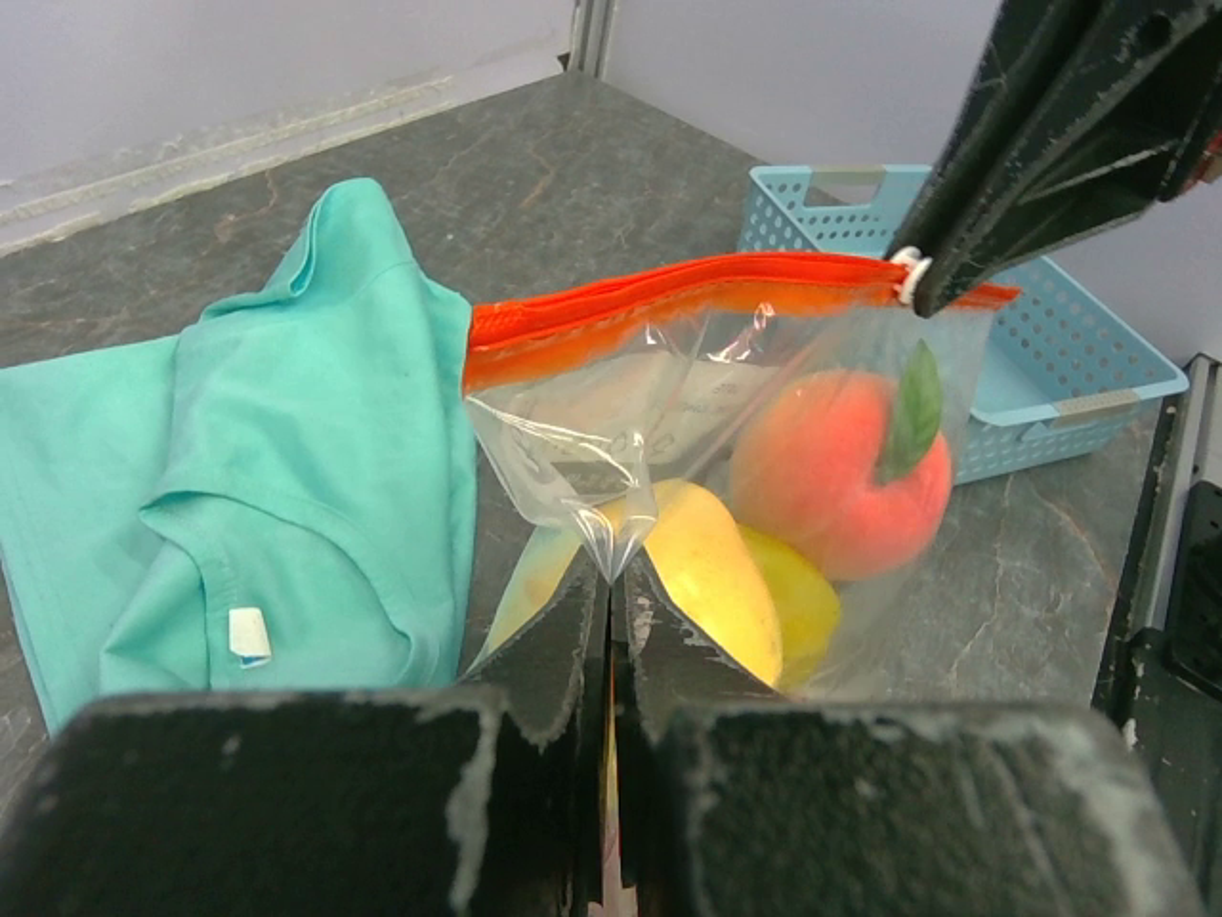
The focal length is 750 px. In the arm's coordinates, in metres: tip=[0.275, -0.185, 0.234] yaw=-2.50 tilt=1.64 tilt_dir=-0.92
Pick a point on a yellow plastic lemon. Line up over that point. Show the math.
Yellow plastic lemon: pixel (804, 597)
Spot straight below the gripper: (536, 865)
Gap right in the image ≈ 0.076 m
Gap up in the image ≈ 0.047 m
Image right, in the arm's axes = (cos(yaw), sin(yaw)) = (cos(-2.50), sin(-2.50)) = (-0.801, -0.598)
Image up, in the arm's axes = (-sin(yaw), cos(yaw)) = (0.598, -0.801)
Move = gap right × image right + gap up × image up = 0.076 × (-0.801, -0.598) + 0.047 × (0.598, -0.801) = (-0.033, -0.083) m
New position = tip + move = (0.275, -0.185) + (-0.033, -0.083) = (0.242, -0.268) m
Length of the move = √((-0.033)² + (-0.083)²) = 0.089 m
Lined up before the move (within 0.02 m)? 0.089 ≥ 0.02, so no
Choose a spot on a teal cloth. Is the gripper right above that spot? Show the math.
Teal cloth: pixel (273, 459)
Spot straight below the gripper: (536, 865)
Gap right in the image ≈ -0.152 m
Gap up in the image ≈ 0.179 m
Image right, in the arm's axes = (cos(yaw), sin(yaw)) = (cos(-2.50), sin(-2.50)) = (-0.801, -0.598)
Image up, in the arm's axes = (-sin(yaw), cos(yaw)) = (0.598, -0.801)
Move = gap right × image right + gap up × image up = -0.152 × (-0.801, -0.598) + 0.179 × (0.598, -0.801) = (0.229, -0.052) m
New position = tip + move = (0.275, -0.185) + (0.229, -0.052) = (0.504, -0.237) m
Length of the move = √(0.229² + (-0.052)²) = 0.235 m
Lined up (within 0.02 m)? 0.235 ≥ 0.02, so no
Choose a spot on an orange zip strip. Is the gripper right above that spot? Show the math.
Orange zip strip: pixel (545, 335)
Spot straight below the gripper: (536, 865)
Gap right in the image ≈ -0.018 m
Gap up in the image ≈ 0.043 m
Image right, in the arm's axes = (cos(yaw), sin(yaw)) = (cos(-2.50), sin(-2.50)) = (-0.801, -0.598)
Image up, in the arm's axes = (-sin(yaw), cos(yaw)) = (0.598, -0.801)
Move = gap right × image right + gap up × image up = -0.018 × (-0.801, -0.598) + 0.043 × (0.598, -0.801) = (0.040, -0.024) m
New position = tip + move = (0.275, -0.185) + (0.040, -0.024) = (0.315, -0.209) m
Length of the move = √(0.040² + (-0.024)²) = 0.047 m
Lined up (within 0.02 m)? 0.047 ≥ 0.02, so no
